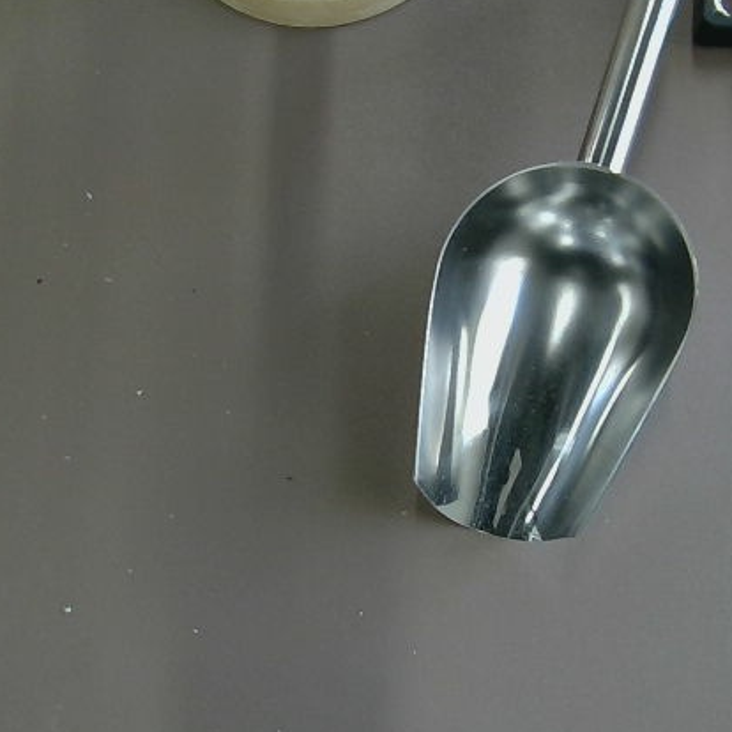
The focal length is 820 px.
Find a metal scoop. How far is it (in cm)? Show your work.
Location: (564, 292)
Endpoints: (464, 214), (694, 291)
Size in pixels = √((694 - 464)² + (291 - 214)²) = 243 px
Real size ≈ 9.0 cm
Depth = focal length × real size / size in pixels = 820 × 9.0 / 243 = 30.4 cm
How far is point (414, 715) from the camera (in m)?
0.331
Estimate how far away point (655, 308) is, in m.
0.312
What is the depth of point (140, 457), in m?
0.349
